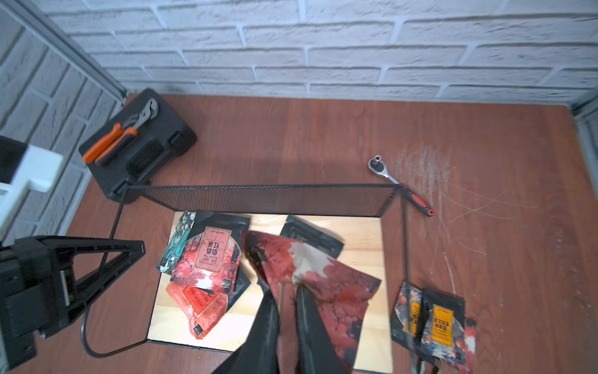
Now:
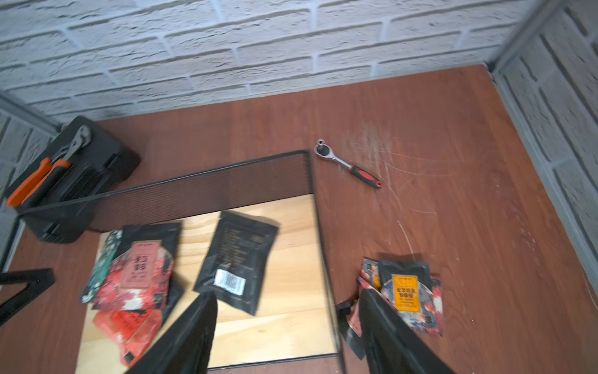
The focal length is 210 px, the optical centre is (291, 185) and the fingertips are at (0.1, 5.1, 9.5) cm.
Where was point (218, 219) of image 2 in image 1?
[285, 222]
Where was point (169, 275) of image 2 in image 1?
[238, 264]
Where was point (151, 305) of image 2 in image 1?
[220, 289]
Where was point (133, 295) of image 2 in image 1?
[205, 275]
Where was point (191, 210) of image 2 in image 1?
[259, 208]
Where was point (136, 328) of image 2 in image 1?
[205, 305]
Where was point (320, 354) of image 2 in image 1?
[372, 371]
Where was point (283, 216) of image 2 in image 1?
[349, 233]
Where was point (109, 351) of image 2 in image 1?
[179, 318]
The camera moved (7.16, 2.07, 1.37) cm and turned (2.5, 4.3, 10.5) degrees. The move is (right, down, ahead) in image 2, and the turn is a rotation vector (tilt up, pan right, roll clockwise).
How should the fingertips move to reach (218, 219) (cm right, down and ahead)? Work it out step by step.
Match in image 1: (285, 222)
Lens distortion: small
Corrected for the turn = (285, 222) rotated by (-2.5, -4.3, -10.5) degrees = (277, 234)
Shift in x = 277 - 218 = 59 px
Pixels from centre = 277 - 291 = -14 px
Depth = (focal length * move right - pixels from centre * move ahead) / shift = (210 * 7.16 - (-14) * 1.37) / 59 = (1503.6 - (-19.18)) / 59 = 1522.78 / 59 = 25.8 cm
Right of the camera ~ -8.9 cm
Down from the camera ~ 4.0 cm
Offset = (right, down, depth) - fingertips = (-8.9, 4.0, 25.8) - (0.1, 5.1, 9.5) = (-9.0, -1.1, 16.3) cm
Between the fingers? no
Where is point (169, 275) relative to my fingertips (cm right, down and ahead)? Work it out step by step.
Match in image 1: (238, 264)
Lens distortion: small
Corrected for the turn = (238, 264) rotated by (-2.5, -4.3, -10.5) degrees = (237, 286)
Shift in x = 237 - 169 = 68 px
Pixels from centre = 237 - 291 = -54 px
Depth = (focal length * move right - pixels from centre * move ahead) / shift = (210 * 7.16 - (-54) * 1.37) / 68 = (1503.6 - (-73.98)) / 68 = 1577.58 / 68 = 23.2 cm
Right of the camera ~ -13.5 cm
Down from the camera ~ 9.2 cm
Offset = (right, down, depth) - fingertips = (-13.5, 9.2, 23.2) - (0.1, 5.1, 9.5) = (-13.6, 4.1, 13.7) cm
Between the fingers? no
